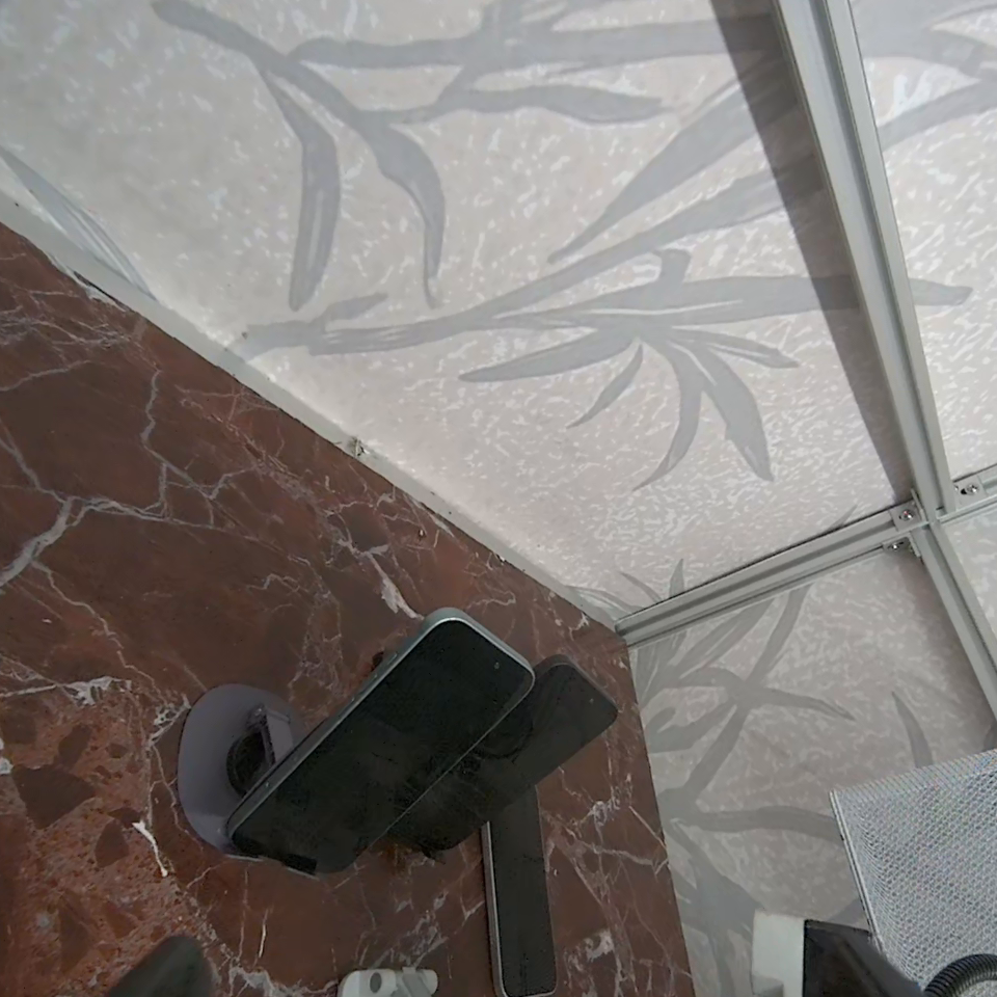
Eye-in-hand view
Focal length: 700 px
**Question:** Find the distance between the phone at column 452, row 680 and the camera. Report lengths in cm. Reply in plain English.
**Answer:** The distance from the camera to the phone at column 452, row 680 is 31.3 centimetres.

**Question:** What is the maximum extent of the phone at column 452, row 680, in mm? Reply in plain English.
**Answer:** The longest side of the phone at column 452, row 680 is approximately 145 millimetres.

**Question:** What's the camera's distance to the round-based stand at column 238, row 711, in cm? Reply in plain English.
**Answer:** Along the camera's viewing axis, the round-based stand at column 238, row 711 is 38.1 centimetres out.

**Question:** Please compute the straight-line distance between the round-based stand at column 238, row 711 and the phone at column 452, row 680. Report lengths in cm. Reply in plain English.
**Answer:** Going straight from the round-based stand at column 238, row 711 to the phone at column 452, row 680 covers 14.2 centimetres.

